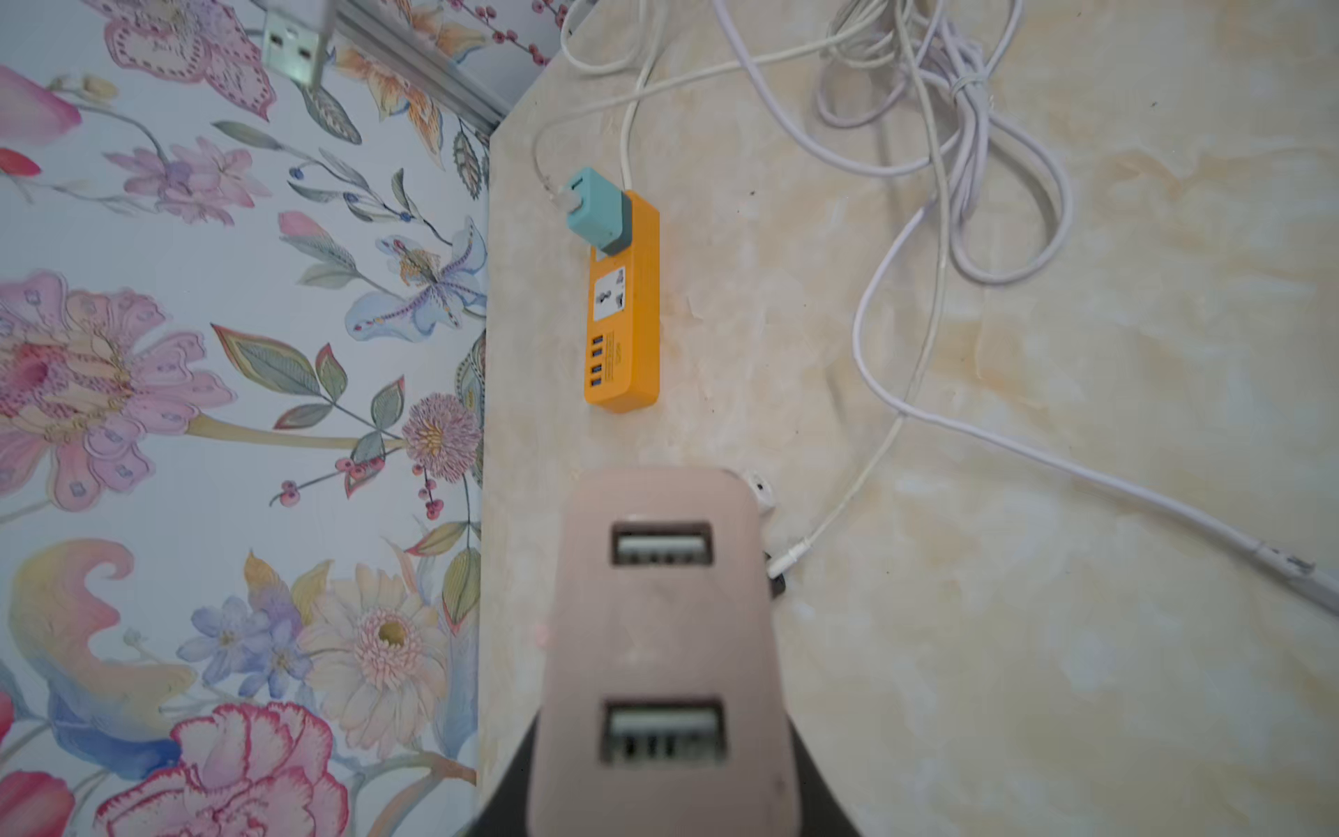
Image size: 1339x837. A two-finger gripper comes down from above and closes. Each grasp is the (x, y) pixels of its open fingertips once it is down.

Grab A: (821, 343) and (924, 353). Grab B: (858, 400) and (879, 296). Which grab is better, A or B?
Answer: A

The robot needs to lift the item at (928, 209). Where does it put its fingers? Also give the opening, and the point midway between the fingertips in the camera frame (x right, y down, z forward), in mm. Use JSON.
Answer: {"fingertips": [[833, 373], [910, 336]], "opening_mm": 40, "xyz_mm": [105, -25, 239]}

